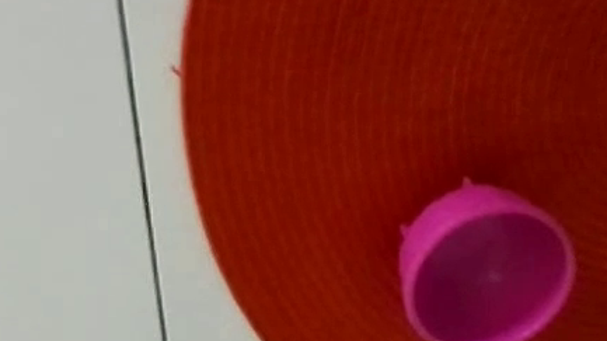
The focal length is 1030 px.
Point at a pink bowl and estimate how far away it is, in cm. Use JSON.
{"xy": [485, 261], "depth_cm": 36.0}
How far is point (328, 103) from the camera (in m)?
0.335
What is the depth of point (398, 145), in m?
0.347
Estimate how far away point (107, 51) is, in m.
0.317
